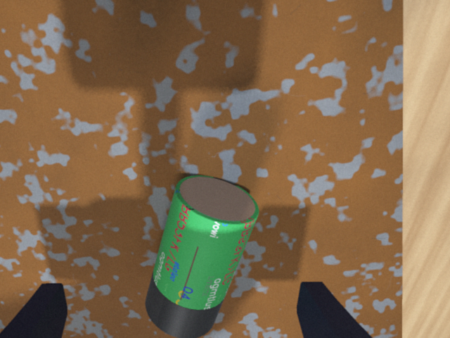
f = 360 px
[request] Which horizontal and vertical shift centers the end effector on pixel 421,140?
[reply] 3.7in right and 1.3in up, then it's aligned.
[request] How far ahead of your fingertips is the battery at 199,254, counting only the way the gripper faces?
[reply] Roughly 0.8in.
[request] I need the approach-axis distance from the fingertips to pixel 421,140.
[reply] 2.0in or so.
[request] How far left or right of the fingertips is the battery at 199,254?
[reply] Just about 0.3in right.
